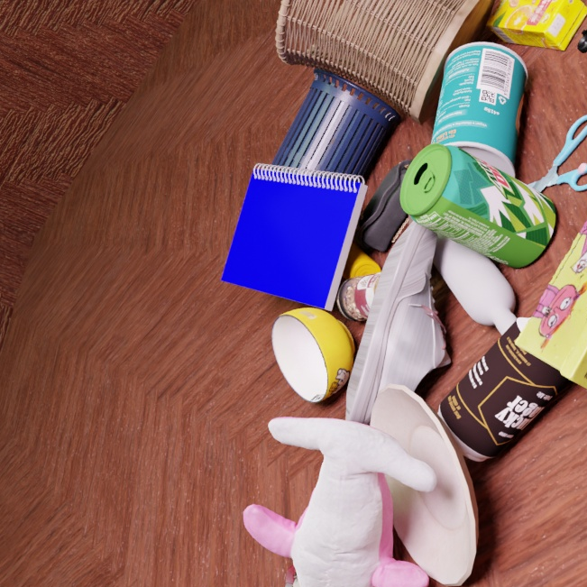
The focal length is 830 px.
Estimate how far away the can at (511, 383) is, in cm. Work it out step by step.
Endpoints: (464, 454), (551, 366)
Physical size ≈ 11.2 cm
Apparent size = sqrt((551 - 464)^2 + (454 - 366)^2) = 124 px
Distance = focal length * physical size / apparent size = 830 * 11.2 / 124 = 75.0 cm
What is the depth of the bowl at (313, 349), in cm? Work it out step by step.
Endpoints: (311, 307), (312, 402)
Physical size ≈ 11.9 cm
Apparent size = sqrt((312 - 311)^2 + (402 - 307)^2) = 95 px
Distance = focal length * physical size / apparent size = 830 * 11.9 / 95 = 104.0 cm
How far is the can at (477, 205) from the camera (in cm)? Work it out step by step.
Endpoints: (407, 168), (548, 245)
Physical size ≈ 16.0 cm
Apparent size = sqrt((548 - 407)^2 + (245 - 168)^2) = 161 px
Distance = focal length * physical size / apparent size = 830 * 16.0 / 161 = 82.5 cm
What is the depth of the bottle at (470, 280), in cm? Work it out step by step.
Endpoints: (438, 238), (507, 329)
Physical size ≈ 11.8 cm
Apparent size = sqrt((507 - 438)^2 + (329 - 238)^2) = 114 px
Distance = focal length * physical size / apparent size = 830 * 11.8 / 114 = 85.9 cm
